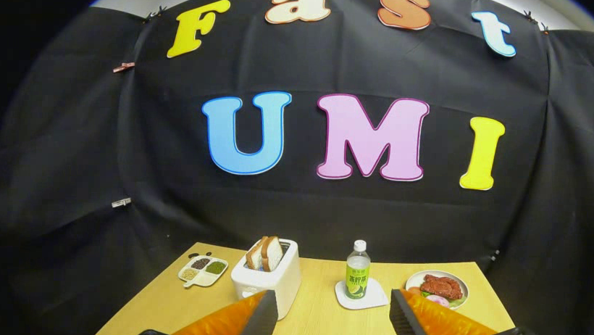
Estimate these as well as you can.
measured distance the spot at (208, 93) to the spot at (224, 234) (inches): 25.7
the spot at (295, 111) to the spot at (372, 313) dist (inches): 28.7
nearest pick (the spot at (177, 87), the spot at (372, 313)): spot at (372, 313)
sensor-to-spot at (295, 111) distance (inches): 30.0
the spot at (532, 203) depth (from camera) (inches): 22.6
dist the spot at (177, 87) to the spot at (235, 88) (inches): 11.6
